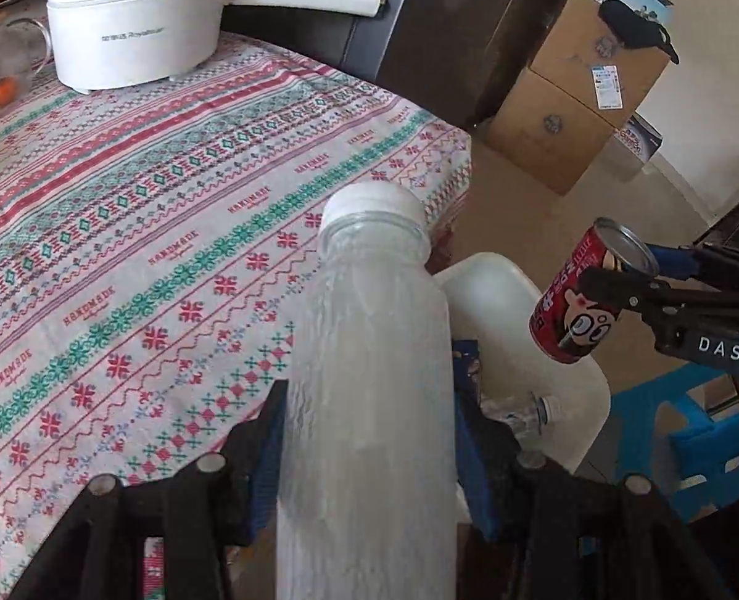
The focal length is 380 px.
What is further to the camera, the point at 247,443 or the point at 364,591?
the point at 247,443

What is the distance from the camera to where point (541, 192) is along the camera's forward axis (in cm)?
104.1

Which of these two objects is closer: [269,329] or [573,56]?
[269,329]

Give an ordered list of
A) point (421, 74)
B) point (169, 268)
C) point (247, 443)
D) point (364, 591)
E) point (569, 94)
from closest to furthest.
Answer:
1. point (364, 591)
2. point (247, 443)
3. point (169, 268)
4. point (421, 74)
5. point (569, 94)

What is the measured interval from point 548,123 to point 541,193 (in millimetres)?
217

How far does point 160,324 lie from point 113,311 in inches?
1.33

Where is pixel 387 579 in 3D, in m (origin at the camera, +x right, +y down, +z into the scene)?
(0.004, 0.063, 0.069)

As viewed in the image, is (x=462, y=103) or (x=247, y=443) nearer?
(x=247, y=443)

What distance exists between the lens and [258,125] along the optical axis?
0.323m

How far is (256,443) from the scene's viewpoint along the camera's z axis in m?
0.086

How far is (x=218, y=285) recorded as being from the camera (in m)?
0.227

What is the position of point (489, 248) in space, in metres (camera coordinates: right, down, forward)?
(0.265, -0.114, 0.807)

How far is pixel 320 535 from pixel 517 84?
1.150 m

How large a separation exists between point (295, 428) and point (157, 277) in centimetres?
17.2

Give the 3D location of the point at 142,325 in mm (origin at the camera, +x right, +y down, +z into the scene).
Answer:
(-135, 16, 196)

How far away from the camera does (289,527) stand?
83 mm

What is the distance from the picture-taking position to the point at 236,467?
77 millimetres

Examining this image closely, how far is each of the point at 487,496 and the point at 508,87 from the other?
1293 millimetres

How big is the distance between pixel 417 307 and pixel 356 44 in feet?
1.757

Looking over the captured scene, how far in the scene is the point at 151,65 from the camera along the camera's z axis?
0.291m

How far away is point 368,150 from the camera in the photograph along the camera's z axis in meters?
0.341

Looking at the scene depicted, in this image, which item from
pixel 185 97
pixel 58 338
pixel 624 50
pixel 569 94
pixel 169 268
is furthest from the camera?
pixel 569 94

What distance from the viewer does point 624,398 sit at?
23.39 inches
